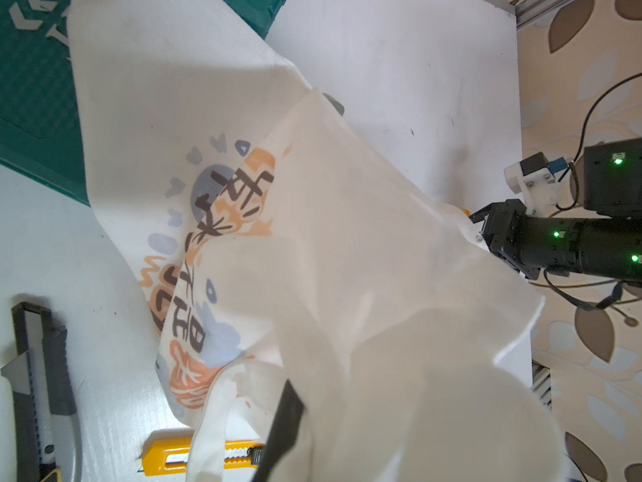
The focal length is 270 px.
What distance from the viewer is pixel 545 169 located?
0.365 m

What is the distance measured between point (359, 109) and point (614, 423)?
2.509ft

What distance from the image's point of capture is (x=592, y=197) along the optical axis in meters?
0.282

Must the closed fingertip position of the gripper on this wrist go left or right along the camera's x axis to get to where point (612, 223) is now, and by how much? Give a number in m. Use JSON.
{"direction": "right", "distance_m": 0.297}

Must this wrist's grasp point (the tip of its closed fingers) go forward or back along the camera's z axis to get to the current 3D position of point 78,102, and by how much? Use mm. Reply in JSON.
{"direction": "forward", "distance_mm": 53}

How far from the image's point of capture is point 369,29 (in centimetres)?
33.8

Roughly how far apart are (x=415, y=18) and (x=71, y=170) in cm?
44.2

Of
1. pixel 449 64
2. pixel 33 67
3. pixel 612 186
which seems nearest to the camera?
pixel 33 67

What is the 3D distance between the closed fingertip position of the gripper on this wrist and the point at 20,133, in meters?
0.197

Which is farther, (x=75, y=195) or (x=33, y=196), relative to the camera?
(x=33, y=196)

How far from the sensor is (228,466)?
0.246 meters

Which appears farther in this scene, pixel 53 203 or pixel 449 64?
pixel 449 64

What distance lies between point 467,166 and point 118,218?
18.86 inches

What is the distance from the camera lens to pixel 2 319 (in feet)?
0.562

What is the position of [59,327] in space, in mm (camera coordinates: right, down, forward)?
(-190, 59, 186)

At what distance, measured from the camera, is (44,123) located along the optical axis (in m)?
0.144

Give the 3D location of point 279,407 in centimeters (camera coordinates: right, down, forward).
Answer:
(-1.2, 4.5, 7.8)

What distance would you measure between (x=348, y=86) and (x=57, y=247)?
0.316 meters

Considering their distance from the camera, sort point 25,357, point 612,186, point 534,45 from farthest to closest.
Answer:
point 534,45, point 612,186, point 25,357

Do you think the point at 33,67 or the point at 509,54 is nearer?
the point at 33,67

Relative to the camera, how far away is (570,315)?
0.599 meters

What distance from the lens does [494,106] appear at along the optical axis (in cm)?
49.6

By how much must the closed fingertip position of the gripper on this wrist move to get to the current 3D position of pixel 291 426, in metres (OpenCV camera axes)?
(-0.003, -0.005, -0.026)

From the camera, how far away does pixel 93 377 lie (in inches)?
7.79

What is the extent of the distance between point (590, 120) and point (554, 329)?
410 millimetres

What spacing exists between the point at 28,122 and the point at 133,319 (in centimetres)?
14.1

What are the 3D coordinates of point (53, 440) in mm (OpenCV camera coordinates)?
(-185, 129, 176)
